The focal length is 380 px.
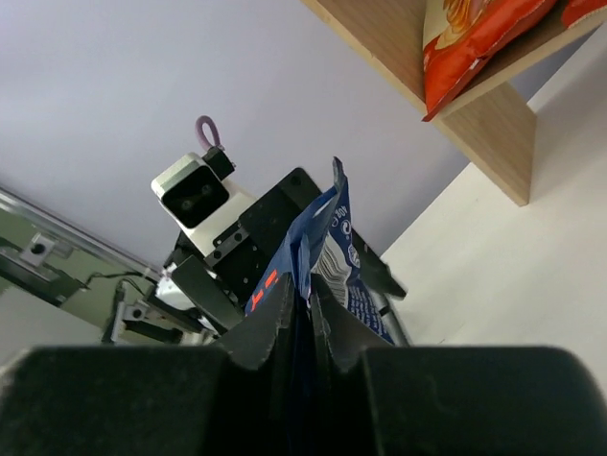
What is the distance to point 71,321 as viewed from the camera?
8.511ft

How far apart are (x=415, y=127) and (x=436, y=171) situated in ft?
0.352

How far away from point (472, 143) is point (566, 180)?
14.6cm

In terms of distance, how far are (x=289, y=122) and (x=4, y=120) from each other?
52.0 centimetres

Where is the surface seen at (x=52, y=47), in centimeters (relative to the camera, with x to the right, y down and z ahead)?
(-42.6, -30.5, 63.4)

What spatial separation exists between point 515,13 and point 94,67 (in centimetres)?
64.5

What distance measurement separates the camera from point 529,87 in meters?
0.695

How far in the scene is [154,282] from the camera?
83.3 centimetres

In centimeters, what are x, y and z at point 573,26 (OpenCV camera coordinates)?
(24.4, -18.2, 33.6)

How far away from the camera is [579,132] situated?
1.793 feet

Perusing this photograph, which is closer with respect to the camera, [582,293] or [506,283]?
[582,293]

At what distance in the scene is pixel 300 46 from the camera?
2.136 feet

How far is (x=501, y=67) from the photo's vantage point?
40.5 centimetres

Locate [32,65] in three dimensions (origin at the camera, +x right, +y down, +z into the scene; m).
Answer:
(-0.468, -0.279, 0.646)

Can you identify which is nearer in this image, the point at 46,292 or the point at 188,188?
the point at 188,188

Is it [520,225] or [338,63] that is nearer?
[520,225]

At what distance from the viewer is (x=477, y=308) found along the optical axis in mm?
524

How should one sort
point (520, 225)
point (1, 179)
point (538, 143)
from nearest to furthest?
point (520, 225)
point (538, 143)
point (1, 179)

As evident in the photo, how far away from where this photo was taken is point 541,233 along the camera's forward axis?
0.506 metres

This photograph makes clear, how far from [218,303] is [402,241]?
583mm

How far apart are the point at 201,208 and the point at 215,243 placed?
2.8 centimetres

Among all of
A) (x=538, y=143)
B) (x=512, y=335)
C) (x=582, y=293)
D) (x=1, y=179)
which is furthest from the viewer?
(x=1, y=179)

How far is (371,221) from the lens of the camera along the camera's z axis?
2.672ft
